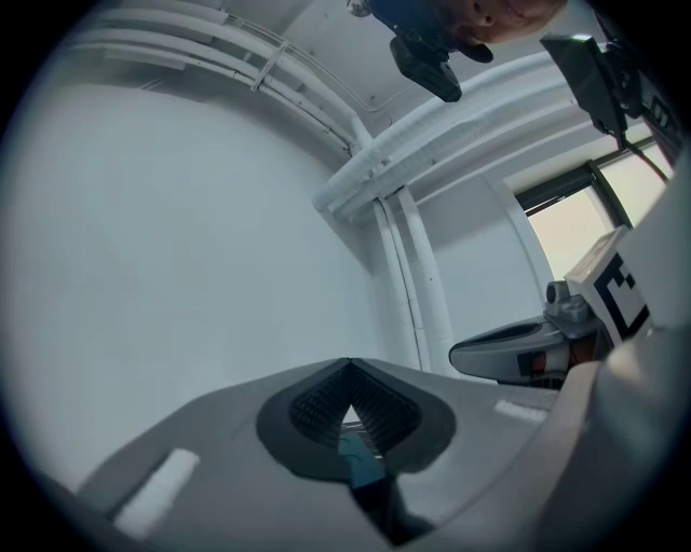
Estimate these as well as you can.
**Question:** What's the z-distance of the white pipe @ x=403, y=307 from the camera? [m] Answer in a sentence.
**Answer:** I'd estimate 0.842 metres.

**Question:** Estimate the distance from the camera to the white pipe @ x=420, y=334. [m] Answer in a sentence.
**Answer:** Its depth is about 0.759 metres.

